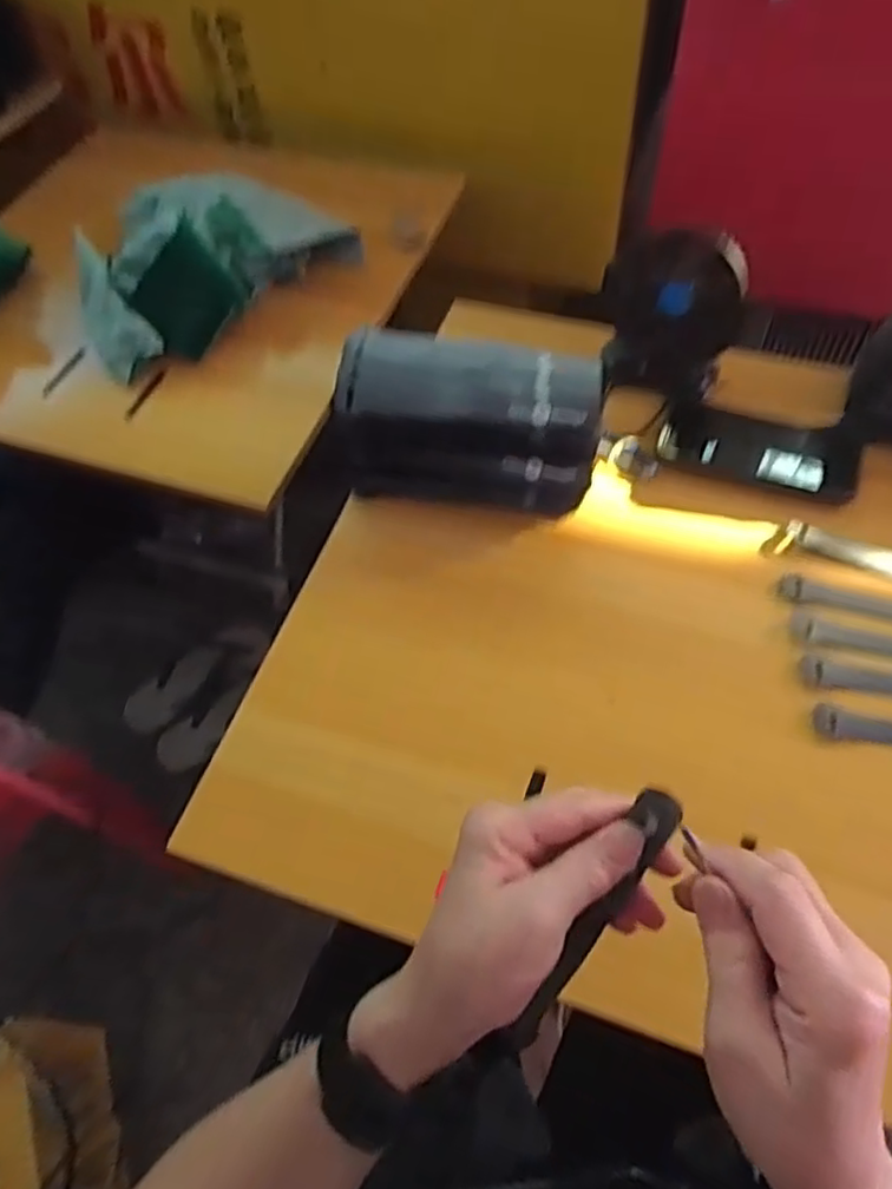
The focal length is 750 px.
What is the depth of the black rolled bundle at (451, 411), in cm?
61.3
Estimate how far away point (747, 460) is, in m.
0.634
